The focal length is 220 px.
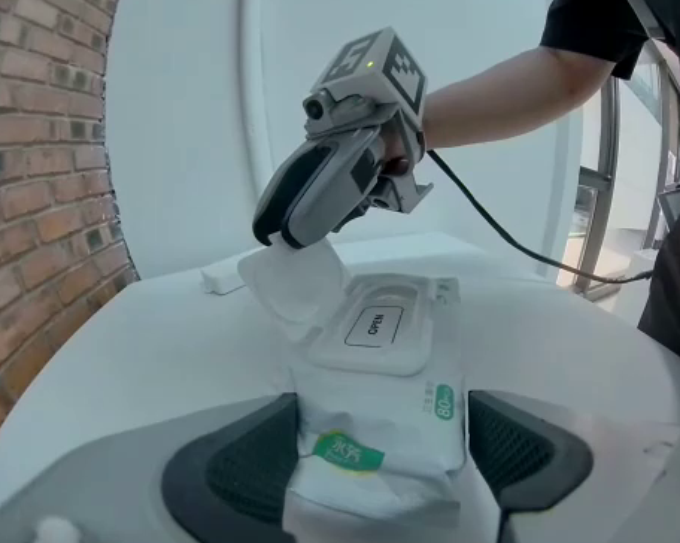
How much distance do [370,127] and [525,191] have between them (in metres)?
0.675

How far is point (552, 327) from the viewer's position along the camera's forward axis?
0.176 m

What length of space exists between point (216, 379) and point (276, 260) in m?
0.140

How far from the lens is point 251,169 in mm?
461

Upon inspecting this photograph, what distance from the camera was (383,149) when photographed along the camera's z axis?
0.531 ft

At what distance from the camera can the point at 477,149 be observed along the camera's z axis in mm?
487

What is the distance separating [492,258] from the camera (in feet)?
1.199

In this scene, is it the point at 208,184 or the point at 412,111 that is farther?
the point at 208,184

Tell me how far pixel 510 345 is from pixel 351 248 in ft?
1.243

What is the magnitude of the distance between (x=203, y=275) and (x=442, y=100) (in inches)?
16.20

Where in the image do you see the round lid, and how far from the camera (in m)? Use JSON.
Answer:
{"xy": [291, 284], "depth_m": 0.148}

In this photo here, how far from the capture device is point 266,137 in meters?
0.439

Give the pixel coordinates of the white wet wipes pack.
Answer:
(379, 424)

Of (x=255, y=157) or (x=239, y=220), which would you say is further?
(x=239, y=220)

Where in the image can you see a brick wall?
[5,208]

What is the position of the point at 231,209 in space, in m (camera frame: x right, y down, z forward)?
(-0.246, -0.139, 0.492)

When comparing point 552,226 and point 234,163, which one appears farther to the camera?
point 552,226

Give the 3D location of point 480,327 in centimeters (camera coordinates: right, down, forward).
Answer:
(14.8, 5.9, 20.5)

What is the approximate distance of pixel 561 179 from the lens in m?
0.491

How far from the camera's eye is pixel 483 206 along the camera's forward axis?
547 mm
